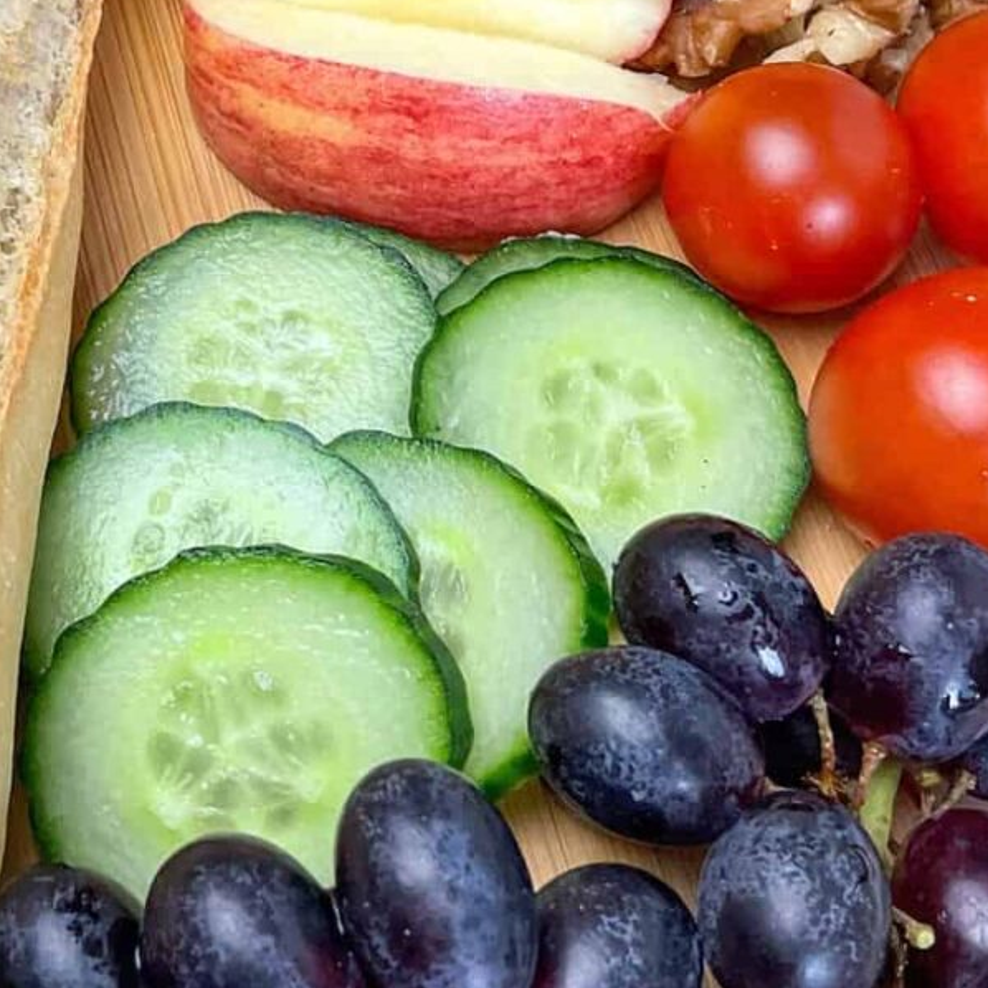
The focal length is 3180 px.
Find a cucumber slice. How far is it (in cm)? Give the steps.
Position in the image: (230, 711)
Endpoints: (23, 780), (430, 643)
Size in the image = sqrt((430 - 23)**2 + (780 - 643)**2) = 429 px
Actual size ~ 4.8 cm
Depth = focal length * actual size / size in the image = 3180 * 4.8 / 429 = 35.6 cm
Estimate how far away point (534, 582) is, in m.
0.366
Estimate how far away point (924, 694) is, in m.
0.338
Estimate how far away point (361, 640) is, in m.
0.350
